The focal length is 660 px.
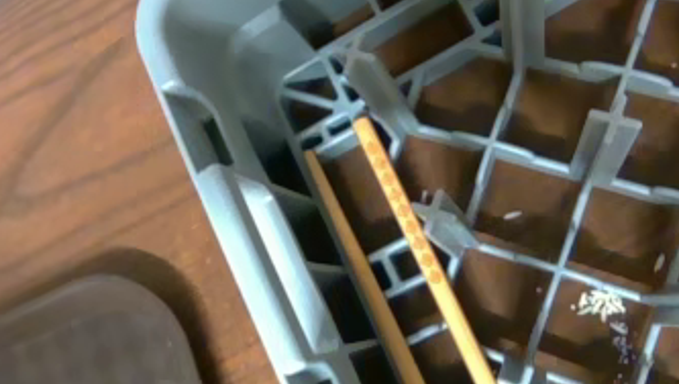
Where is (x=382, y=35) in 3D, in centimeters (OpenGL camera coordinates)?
(1.8, 6.4, -28.4)

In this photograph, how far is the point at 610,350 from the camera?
0.808 feet

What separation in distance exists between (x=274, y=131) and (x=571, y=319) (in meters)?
0.138

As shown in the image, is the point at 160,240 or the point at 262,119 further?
the point at 160,240

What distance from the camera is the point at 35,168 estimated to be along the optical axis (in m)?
0.340

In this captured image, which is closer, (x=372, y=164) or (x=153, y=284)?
(x=372, y=164)

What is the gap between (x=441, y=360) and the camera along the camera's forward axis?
25.5 centimetres

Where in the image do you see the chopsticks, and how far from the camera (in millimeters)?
(457,327), 243 millimeters

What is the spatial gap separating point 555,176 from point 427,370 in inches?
3.60

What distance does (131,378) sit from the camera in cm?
30.1

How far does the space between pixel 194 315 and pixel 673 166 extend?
209mm

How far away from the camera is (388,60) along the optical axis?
28.9 cm

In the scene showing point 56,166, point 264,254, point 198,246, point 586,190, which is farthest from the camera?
point 56,166

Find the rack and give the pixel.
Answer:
[209,197]

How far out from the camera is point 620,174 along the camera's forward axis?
0.840ft

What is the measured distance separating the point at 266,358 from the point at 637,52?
0.196 meters

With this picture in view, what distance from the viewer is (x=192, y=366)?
0.292 metres

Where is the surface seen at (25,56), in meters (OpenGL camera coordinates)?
(-0.166, 0.071, -0.353)

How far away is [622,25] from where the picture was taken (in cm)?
26.6
